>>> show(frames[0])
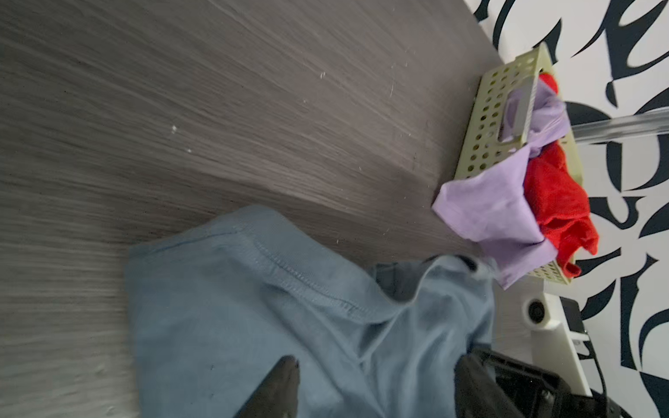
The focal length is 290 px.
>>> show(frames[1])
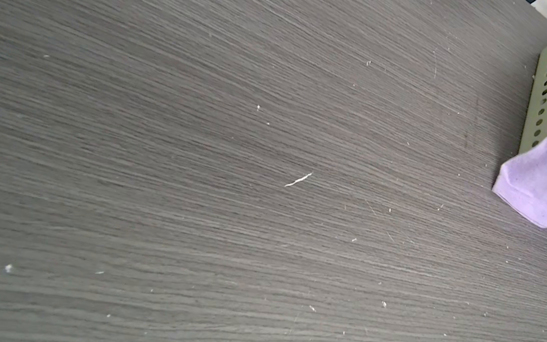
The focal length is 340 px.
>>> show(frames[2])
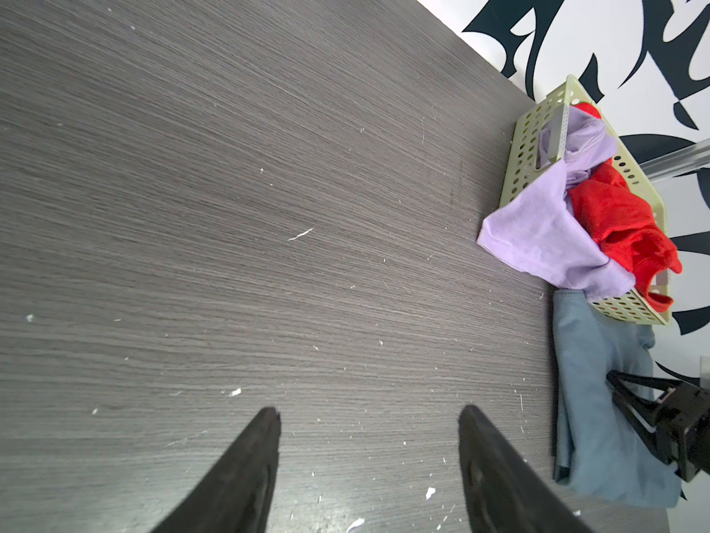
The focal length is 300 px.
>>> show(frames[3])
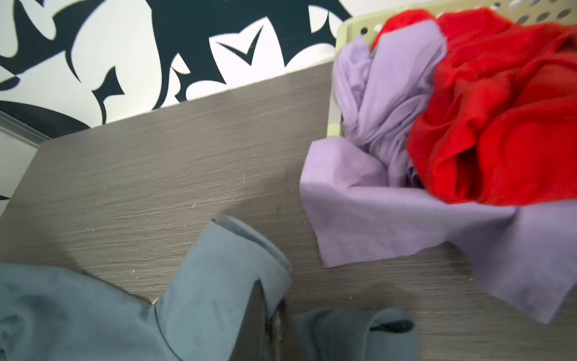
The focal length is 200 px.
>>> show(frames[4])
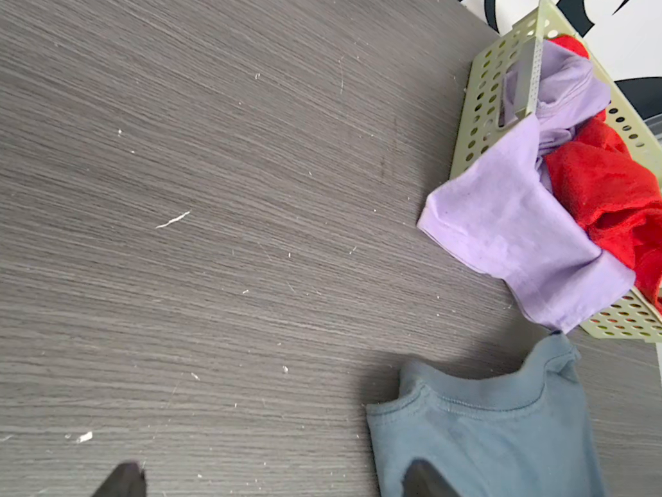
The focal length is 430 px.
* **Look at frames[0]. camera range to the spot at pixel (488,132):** 339 mm
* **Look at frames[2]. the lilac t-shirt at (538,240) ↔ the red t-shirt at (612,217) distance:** 72 mm
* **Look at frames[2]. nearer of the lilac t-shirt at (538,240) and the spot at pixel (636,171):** the lilac t-shirt at (538,240)
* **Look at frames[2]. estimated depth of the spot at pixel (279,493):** 212 mm
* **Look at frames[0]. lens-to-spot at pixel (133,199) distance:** 163 mm
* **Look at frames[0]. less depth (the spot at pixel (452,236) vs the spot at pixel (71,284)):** the spot at pixel (71,284)
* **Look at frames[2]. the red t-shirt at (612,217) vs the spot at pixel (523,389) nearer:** the red t-shirt at (612,217)
